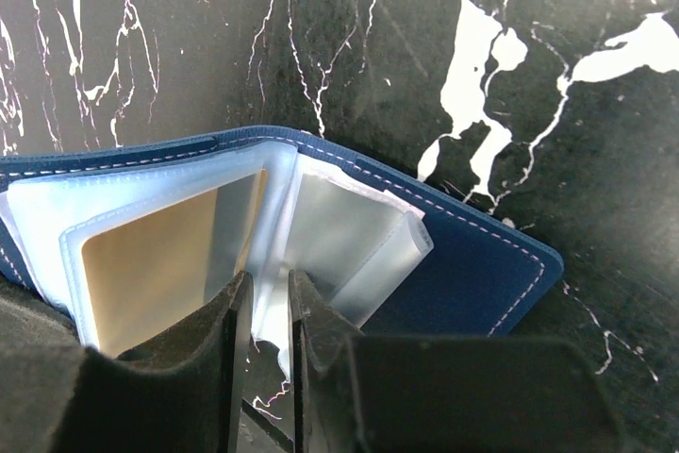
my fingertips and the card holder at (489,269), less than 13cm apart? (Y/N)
Y

